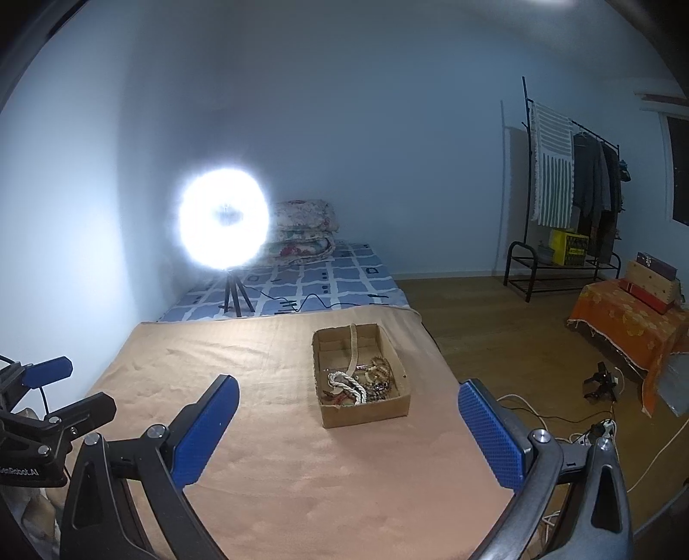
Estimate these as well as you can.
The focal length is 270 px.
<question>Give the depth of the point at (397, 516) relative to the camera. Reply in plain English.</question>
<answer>Maybe 281 mm.</answer>
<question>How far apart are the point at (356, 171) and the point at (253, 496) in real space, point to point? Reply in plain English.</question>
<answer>The distance is about 1830 mm.</answer>
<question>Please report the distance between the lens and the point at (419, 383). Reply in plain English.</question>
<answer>Somewhere near 551 mm.</answer>
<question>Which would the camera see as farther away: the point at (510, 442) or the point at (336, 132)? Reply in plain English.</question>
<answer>Looks like the point at (336, 132).</answer>
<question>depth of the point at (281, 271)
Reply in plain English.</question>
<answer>I'd say 1333 mm.</answer>
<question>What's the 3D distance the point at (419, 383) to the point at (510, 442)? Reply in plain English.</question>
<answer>Straight line: 520 mm.</answer>
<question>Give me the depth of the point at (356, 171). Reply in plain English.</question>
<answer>Roughly 1684 mm from the viewpoint.</answer>
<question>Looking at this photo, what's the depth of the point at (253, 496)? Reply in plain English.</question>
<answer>Around 308 mm.</answer>
